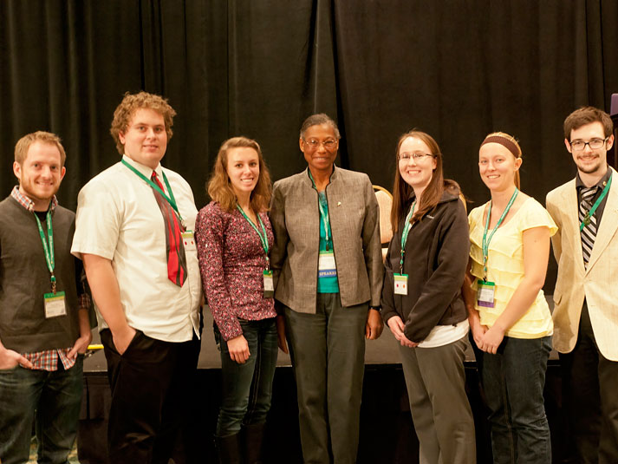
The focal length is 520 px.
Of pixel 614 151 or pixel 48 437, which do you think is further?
pixel 614 151

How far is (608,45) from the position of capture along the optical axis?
15.5ft

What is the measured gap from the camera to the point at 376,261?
2262mm

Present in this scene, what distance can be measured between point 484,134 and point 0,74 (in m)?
4.32

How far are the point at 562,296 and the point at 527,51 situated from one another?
126 inches

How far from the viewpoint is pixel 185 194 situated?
226 centimetres

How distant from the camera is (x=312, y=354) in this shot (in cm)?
219

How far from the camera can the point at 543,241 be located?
197 cm

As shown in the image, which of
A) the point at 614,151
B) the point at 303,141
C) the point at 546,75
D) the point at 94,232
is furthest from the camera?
the point at 546,75

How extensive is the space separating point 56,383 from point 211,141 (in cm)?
313

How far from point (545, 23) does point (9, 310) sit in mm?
4710

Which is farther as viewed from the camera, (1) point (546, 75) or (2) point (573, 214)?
(1) point (546, 75)

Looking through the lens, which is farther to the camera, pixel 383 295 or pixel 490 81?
pixel 490 81

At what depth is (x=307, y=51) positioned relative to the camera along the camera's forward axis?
15.3 feet

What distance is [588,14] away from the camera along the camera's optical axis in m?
4.65

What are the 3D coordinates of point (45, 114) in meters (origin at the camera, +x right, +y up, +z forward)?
(-2.36, 1.05, 4.69)

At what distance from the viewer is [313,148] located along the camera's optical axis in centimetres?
221

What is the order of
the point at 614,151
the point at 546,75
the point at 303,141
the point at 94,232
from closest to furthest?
the point at 94,232, the point at 303,141, the point at 614,151, the point at 546,75

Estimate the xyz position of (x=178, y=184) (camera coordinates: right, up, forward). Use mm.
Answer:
(-566, 207, 2275)

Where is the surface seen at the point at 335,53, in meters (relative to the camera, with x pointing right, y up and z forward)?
(0.24, 1.61, 4.71)

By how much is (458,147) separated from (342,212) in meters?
2.87

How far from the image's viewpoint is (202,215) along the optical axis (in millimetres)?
2126

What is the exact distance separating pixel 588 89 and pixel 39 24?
4940 mm
